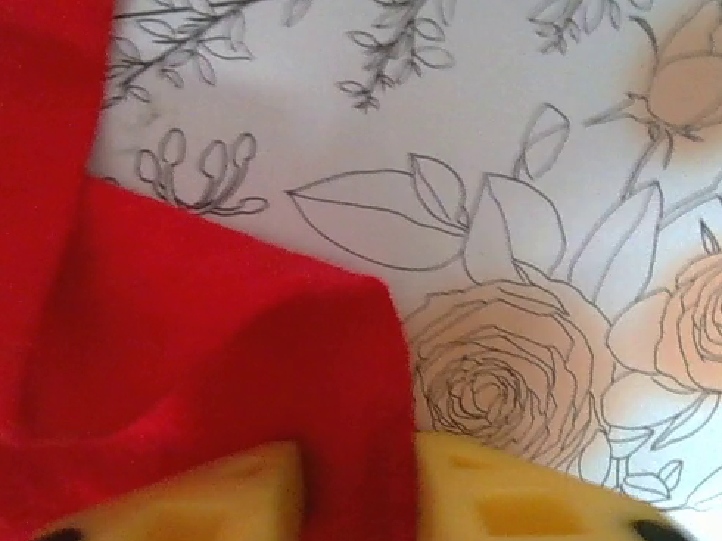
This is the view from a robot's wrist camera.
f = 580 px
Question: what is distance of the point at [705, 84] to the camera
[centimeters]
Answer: Estimated at 7.9 centimeters.

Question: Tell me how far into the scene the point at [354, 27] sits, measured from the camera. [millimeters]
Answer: I'd say 73 millimeters.

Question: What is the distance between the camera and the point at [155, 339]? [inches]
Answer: I'd estimate 3.0 inches.

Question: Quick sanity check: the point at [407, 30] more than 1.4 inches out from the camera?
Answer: Yes.

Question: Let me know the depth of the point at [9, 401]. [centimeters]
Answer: 7.8 centimeters from the camera.

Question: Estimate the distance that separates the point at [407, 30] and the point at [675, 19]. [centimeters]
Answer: roughly 3.7 centimeters

